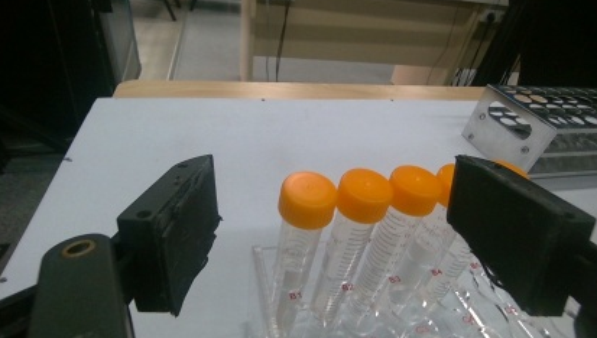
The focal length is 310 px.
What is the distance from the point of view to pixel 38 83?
3.531 feet

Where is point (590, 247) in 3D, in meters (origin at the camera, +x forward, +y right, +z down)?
(0.062, 0.059, 0.016)

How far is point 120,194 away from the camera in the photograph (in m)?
0.26

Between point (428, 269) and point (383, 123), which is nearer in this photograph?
point (428, 269)

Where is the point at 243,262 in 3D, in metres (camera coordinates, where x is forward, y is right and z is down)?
(0.226, -0.039, 0.067)

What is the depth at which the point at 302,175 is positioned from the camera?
117 millimetres

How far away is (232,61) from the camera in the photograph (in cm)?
240.6

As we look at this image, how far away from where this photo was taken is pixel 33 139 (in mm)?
1175

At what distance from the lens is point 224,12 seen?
3.55 m

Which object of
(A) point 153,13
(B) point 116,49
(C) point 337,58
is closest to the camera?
(B) point 116,49

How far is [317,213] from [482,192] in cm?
5.0

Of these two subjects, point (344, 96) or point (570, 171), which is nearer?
point (570, 171)

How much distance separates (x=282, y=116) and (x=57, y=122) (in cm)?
121.3

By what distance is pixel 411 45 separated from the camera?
5.385 feet

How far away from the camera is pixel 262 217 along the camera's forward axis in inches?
10.30

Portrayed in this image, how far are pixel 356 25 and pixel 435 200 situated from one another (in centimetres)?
159.8

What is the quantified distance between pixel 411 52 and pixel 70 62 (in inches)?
60.46
